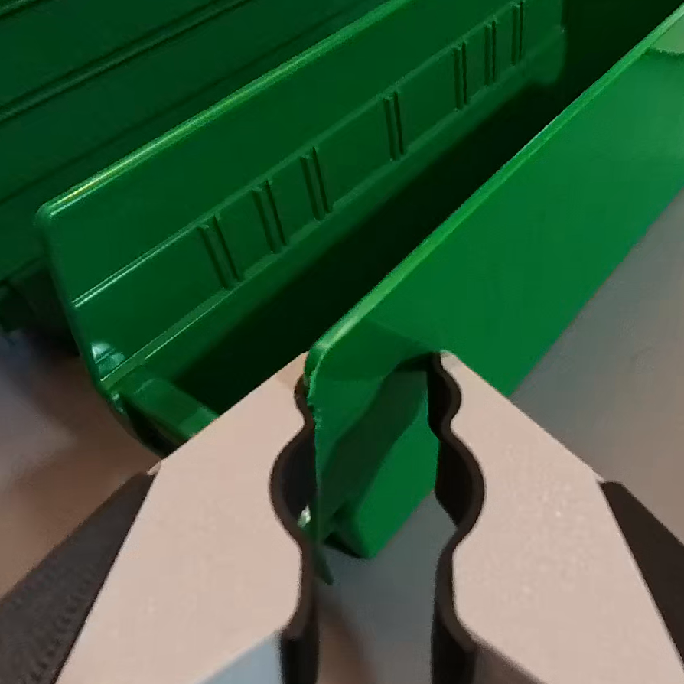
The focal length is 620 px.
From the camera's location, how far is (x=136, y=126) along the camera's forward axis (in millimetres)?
268

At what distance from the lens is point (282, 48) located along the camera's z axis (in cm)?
30.4

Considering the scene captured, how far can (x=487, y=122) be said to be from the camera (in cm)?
29.1

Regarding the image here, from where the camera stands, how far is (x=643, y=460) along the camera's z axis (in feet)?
0.636

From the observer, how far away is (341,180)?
23.7 cm

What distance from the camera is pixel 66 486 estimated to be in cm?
23.8

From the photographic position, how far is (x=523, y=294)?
18.6cm

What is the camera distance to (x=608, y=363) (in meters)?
0.227

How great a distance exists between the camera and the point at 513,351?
201 millimetres

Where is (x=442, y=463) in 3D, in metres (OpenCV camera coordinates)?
(0.019, 0.023, 0.110)
